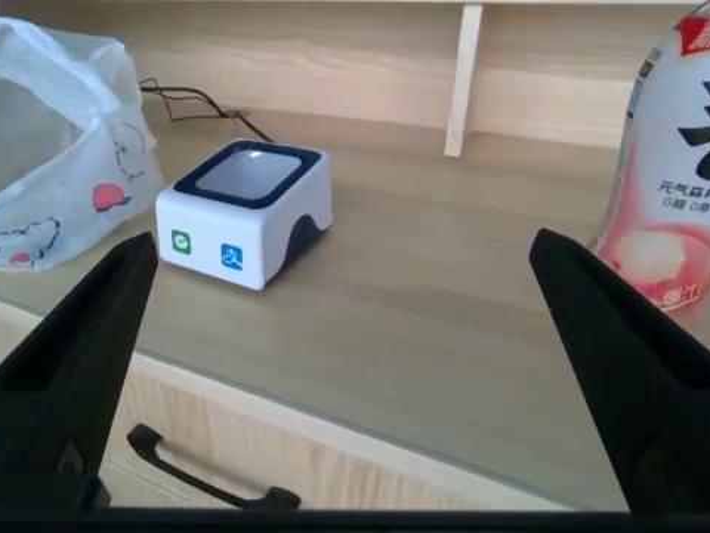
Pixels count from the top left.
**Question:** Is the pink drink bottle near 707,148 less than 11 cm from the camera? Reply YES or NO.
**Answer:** NO

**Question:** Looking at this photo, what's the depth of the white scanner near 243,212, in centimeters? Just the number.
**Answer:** 32

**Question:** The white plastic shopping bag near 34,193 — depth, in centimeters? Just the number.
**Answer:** 37

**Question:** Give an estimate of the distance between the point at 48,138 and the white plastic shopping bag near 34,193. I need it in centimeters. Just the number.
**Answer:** 22

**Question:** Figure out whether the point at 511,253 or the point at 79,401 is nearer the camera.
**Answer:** point at 79,401

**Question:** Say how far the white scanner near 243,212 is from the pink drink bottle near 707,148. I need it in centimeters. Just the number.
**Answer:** 25

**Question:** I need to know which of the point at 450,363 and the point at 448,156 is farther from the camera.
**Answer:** point at 448,156

